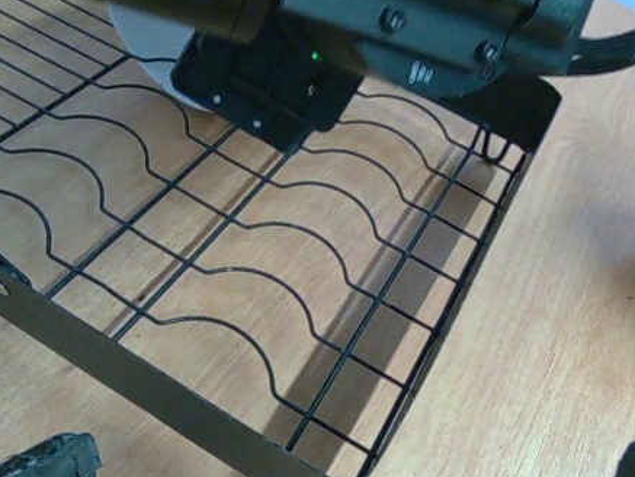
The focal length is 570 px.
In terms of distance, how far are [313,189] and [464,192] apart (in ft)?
0.335

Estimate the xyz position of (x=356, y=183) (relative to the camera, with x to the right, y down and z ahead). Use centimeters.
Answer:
(2.6, -3.5, 36.6)

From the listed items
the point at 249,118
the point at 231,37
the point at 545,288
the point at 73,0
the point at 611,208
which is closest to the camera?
the point at 231,37

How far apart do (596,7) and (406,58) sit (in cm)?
55.0

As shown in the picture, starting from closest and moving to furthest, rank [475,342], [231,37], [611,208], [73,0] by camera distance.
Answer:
1. [231,37]
2. [475,342]
3. [611,208]
4. [73,0]

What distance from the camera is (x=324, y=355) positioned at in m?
0.288

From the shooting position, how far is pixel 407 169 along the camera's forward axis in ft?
1.252

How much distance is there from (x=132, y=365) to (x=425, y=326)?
155 millimetres

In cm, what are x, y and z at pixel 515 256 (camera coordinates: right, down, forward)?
(12.4, 1.1, 35.0)

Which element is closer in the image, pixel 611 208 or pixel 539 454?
pixel 539 454

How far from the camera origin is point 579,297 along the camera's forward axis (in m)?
0.338

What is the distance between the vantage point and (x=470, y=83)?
152mm

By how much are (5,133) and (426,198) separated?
0.838 ft

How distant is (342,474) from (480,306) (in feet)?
0.421

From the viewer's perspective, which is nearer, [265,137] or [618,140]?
[265,137]

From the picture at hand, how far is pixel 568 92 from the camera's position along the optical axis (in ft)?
1.560

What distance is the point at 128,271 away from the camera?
0.301 m

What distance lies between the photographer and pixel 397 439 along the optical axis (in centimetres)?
26.6

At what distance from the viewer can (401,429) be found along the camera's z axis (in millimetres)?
270

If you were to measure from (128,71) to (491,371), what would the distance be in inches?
11.93

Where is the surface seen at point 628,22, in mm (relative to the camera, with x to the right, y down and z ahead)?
(322, -223, 577)

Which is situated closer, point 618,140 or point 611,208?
point 611,208

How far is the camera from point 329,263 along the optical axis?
324 millimetres
